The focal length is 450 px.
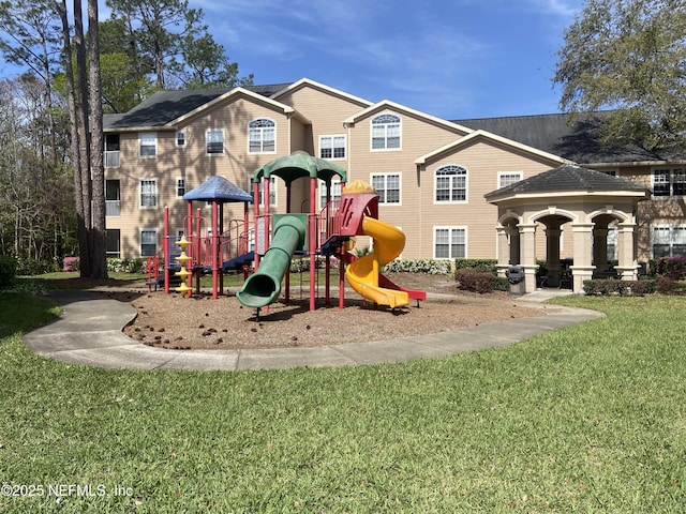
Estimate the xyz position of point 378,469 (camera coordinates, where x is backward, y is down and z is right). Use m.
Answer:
(-3.37, 1.58, 0.27)

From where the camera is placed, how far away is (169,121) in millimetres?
29172

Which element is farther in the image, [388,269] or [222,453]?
[388,269]

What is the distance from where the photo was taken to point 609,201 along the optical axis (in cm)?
1659

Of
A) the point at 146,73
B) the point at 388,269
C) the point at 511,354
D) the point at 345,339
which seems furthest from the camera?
the point at 146,73

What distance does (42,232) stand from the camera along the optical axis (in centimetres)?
2788

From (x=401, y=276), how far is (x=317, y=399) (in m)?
17.7

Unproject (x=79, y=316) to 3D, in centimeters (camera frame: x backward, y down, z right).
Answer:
(-991, 130, -574)

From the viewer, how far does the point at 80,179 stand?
22.4 m

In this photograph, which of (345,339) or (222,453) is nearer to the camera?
(222,453)

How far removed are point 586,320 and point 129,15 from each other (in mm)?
54817

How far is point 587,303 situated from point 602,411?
10359mm

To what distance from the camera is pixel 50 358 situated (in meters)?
6.41

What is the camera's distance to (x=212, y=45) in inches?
1986

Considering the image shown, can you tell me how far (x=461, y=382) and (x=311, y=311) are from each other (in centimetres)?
611

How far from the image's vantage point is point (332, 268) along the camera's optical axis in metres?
25.1

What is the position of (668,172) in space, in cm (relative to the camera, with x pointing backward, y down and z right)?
(-2458, -455, 1760)

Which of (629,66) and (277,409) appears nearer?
(277,409)

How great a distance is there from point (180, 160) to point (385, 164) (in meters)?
12.8

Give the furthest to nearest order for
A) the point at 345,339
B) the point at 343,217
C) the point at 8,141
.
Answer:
the point at 8,141, the point at 343,217, the point at 345,339

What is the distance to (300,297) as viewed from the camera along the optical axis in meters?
14.4

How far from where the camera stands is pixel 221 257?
1388 cm

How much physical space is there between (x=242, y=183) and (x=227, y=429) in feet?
80.7
